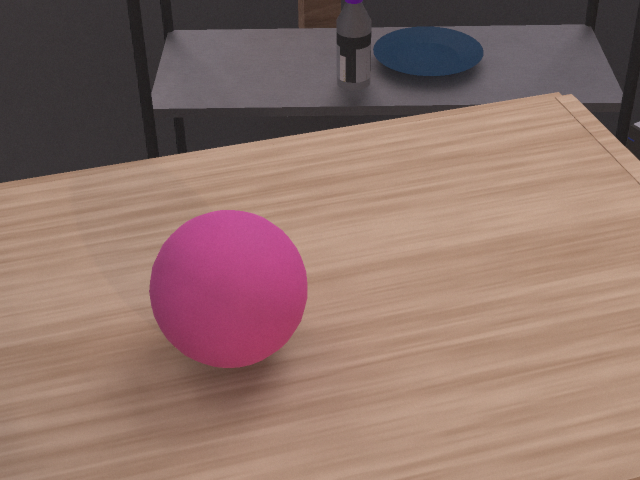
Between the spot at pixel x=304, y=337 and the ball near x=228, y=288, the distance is 1.6 inches.
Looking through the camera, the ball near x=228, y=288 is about 9.6 inches away.
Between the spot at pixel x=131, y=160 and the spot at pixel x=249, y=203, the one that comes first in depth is the spot at pixel x=249, y=203.
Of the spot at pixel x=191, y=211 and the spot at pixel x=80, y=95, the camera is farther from the spot at pixel x=80, y=95.
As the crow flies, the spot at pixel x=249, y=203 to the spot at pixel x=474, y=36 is 66.1 inches.
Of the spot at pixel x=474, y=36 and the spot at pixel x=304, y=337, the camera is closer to the spot at pixel x=304, y=337.
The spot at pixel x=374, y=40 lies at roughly 76.0 inches from the camera.
